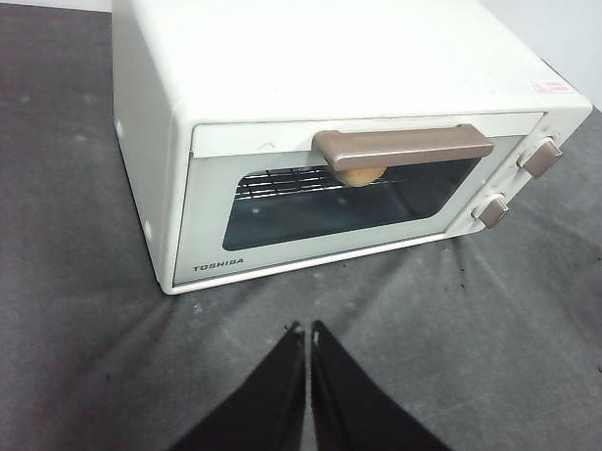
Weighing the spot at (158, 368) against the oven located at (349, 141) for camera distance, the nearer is the oven located at (349, 141).
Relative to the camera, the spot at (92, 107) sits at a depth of 19.8 inches.
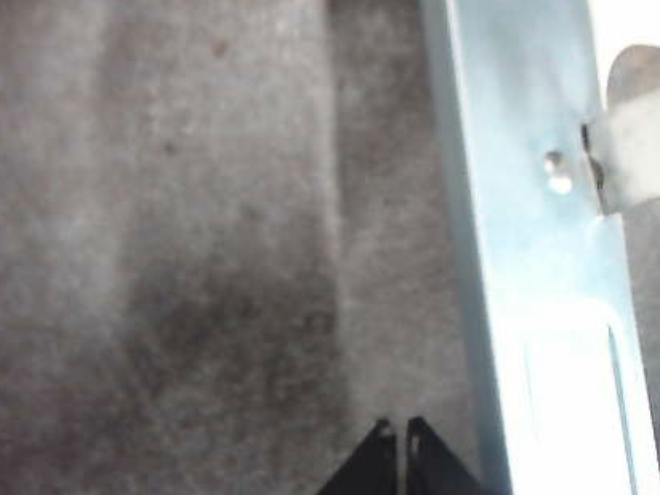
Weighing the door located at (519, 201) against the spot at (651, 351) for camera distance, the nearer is the door located at (519, 201).
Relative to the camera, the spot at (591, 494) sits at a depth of 4.0 inches.
